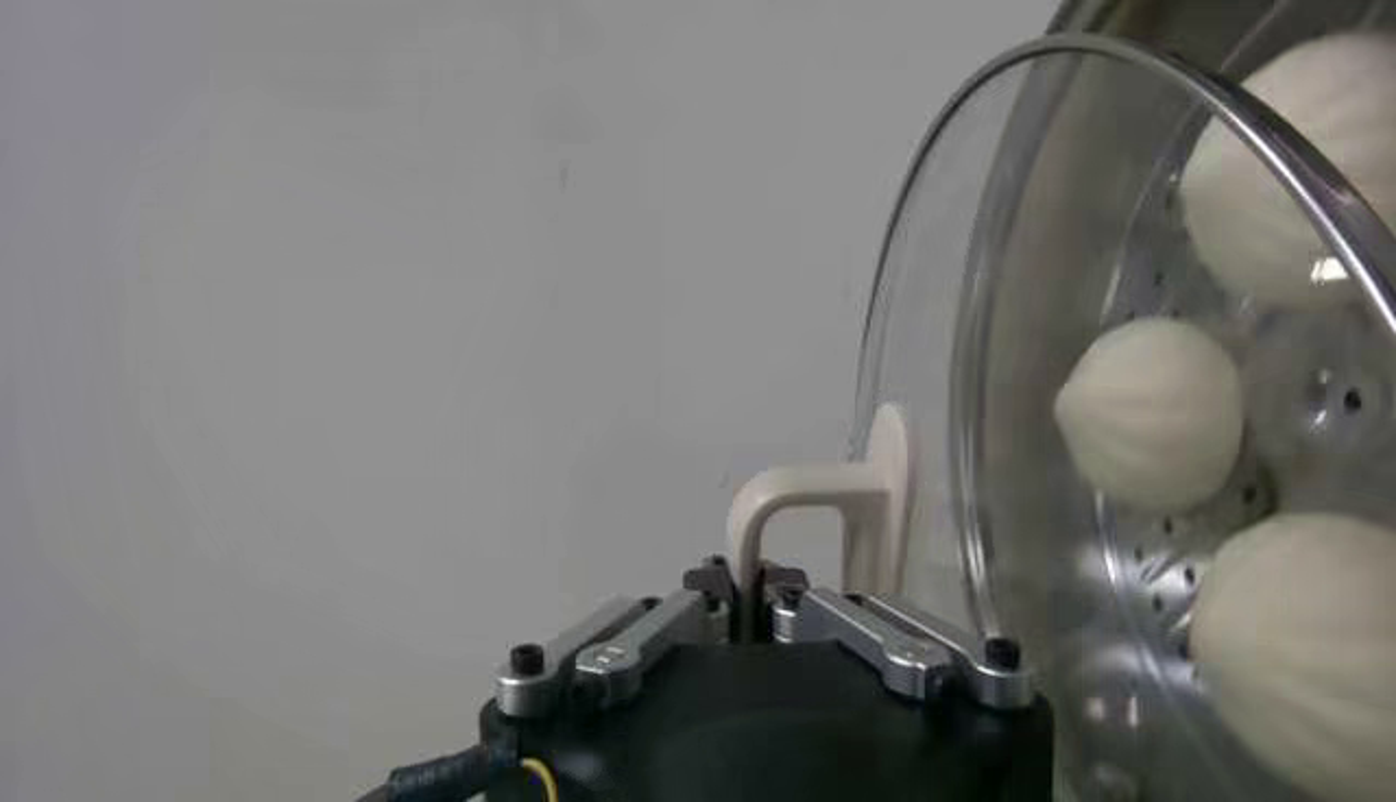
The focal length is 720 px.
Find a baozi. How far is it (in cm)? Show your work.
Position in the image: (1150, 410)
Endpoints: (1104, 492), (1208, 336)
Size in pixels = sqrt((1208 - 1104)^2 + (492 - 336)^2) = 187 px
Real size: about 7.0 cm
Distance from the camera = focal length * real size / size in pixels = 720 * 7.0 / 187 = 27.0 cm
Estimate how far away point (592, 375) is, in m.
0.556
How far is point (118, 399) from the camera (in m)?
0.549
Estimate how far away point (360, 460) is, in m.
0.557
